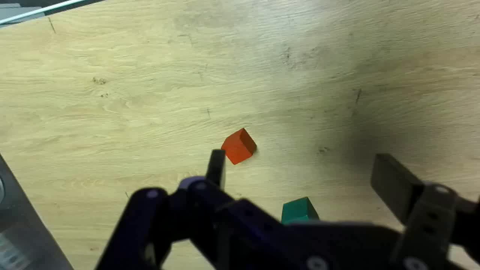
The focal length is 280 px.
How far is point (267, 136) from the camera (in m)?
0.47
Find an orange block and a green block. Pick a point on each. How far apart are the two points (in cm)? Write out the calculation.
Orange block: pixel (239, 145), depth ~ 44.3 cm
Green block: pixel (299, 210), depth ~ 48.6 cm
Offset across the image ~ 15.7 cm
Depth offset = 48.6 - 44.3 = 4.3 cm
Straight-line distance = sqrt(offset across the image**2 + depth offset**2) = sqrt(15.7**2 + 4.3**2) = 16.3 cm
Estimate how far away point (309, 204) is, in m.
0.50
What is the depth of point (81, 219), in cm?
66.9
